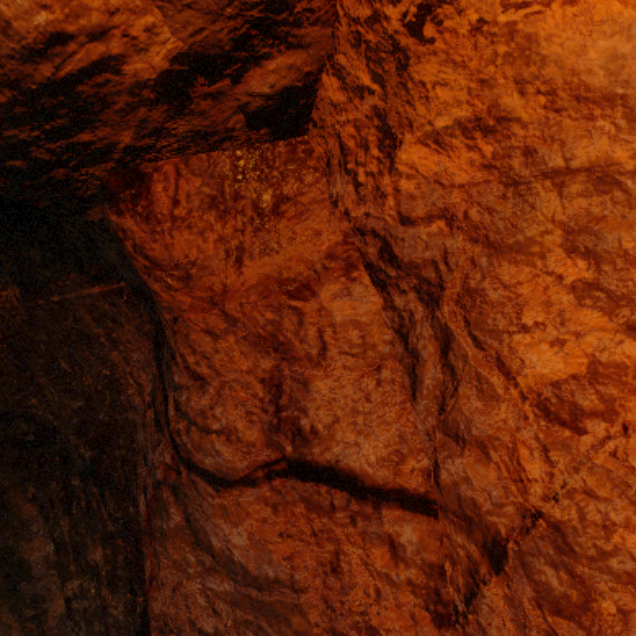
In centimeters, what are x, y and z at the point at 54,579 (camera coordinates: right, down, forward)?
(-132, 132, 270)

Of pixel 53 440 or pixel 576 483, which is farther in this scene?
pixel 53 440

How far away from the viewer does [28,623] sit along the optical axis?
2726 millimetres

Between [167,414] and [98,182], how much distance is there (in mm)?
933

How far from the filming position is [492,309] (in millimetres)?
1361

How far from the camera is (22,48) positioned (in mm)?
1296

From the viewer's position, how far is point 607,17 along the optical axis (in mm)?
1098

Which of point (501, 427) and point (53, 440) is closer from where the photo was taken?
point (501, 427)

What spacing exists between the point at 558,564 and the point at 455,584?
31 centimetres

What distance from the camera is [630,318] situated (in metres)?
1.11

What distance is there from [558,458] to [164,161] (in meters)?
1.48

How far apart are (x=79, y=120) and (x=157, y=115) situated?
0.70 feet

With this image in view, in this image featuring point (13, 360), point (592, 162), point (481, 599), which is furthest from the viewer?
point (13, 360)

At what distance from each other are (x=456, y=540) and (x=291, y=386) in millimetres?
712

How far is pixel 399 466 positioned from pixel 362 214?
790mm

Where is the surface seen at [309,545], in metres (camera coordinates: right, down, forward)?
(-0.02, 0.72, 1.65)

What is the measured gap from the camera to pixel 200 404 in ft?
6.40

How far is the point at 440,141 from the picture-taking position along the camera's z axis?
1405 millimetres

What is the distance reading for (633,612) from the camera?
1.06 metres

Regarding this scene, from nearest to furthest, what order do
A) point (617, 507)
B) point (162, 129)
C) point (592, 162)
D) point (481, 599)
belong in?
point (617, 507) < point (592, 162) < point (481, 599) < point (162, 129)

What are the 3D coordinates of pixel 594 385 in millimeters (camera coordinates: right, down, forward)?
(623, 151, 1150)

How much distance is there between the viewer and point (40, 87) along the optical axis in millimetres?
1385

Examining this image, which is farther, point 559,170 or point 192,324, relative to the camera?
point 192,324
